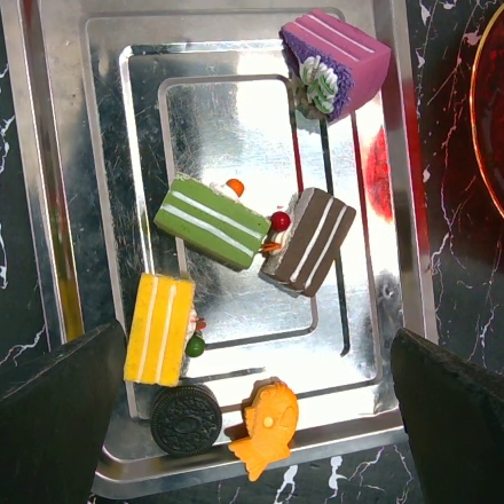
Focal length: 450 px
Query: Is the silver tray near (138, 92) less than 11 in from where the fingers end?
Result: yes
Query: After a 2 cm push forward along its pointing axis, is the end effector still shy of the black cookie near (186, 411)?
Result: yes
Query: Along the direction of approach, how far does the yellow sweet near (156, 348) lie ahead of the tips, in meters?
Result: 0.06
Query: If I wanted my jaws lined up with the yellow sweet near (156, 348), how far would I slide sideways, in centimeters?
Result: 6 to the left
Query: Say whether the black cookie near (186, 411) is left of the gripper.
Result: yes
